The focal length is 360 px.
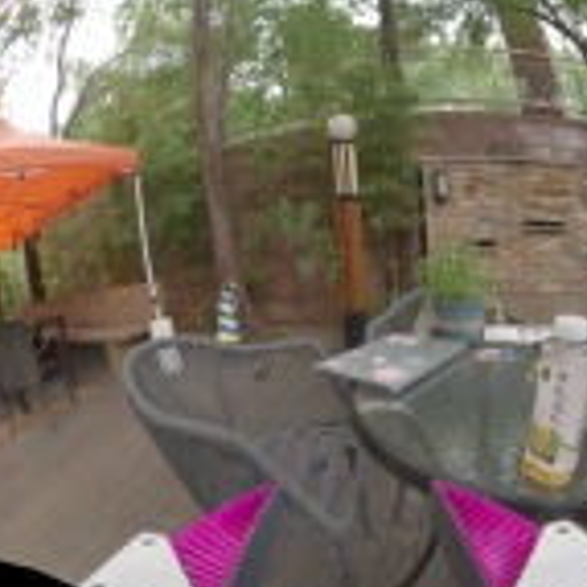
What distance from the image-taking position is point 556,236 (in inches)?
110.05

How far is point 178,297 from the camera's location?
12.110 feet

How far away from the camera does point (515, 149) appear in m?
2.779

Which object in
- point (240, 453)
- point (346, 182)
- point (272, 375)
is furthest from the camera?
point (346, 182)

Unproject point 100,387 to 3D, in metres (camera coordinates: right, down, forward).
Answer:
(-1.722, 0.734, 2.723)

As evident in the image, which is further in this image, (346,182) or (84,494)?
(346,182)

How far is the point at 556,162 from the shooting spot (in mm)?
2664

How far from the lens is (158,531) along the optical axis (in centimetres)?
109.0

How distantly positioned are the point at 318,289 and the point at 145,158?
2.367 m

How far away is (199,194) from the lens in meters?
3.368

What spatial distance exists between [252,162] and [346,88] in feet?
3.638

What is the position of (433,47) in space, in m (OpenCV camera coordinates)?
(1.224, -2.577, 2.762)

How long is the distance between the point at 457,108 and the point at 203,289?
3.071 m

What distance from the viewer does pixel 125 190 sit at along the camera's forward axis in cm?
358.1

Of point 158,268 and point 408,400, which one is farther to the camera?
point 158,268

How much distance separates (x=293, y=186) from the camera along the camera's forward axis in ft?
10.432

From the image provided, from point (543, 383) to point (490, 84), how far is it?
3647 millimetres
